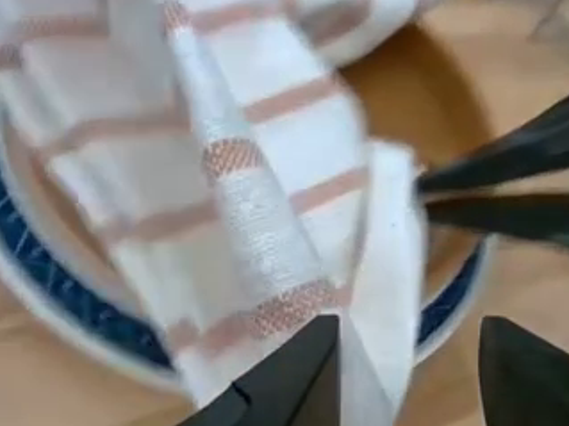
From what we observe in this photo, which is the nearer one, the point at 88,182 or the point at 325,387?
the point at 325,387

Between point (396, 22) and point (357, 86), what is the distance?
0.032 meters

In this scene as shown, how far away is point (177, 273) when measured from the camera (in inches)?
5.98

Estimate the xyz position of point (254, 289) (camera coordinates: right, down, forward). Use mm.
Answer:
(-7, 19, 144)

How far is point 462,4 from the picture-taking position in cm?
39.0

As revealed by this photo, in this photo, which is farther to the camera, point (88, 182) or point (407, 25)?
point (407, 25)

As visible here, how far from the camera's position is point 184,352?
14.7 cm

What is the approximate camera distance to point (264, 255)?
5.70 inches

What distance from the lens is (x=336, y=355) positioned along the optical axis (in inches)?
3.68

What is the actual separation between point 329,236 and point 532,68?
0.899 ft

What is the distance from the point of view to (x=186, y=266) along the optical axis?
0.499 ft

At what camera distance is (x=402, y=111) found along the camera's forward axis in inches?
10.04

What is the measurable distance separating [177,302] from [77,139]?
2.05 inches

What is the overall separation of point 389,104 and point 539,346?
0.604 feet

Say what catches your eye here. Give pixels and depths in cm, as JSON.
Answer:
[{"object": "dark blue plate", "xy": [32, 266], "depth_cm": 19.6}, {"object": "tan-brown plate", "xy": [434, 97], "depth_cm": 26.8}]

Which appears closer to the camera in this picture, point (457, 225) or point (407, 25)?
point (457, 225)

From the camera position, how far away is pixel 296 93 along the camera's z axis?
0.640 ft

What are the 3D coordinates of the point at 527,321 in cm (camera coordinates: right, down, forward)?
(12.1, 5.4, 27.5)
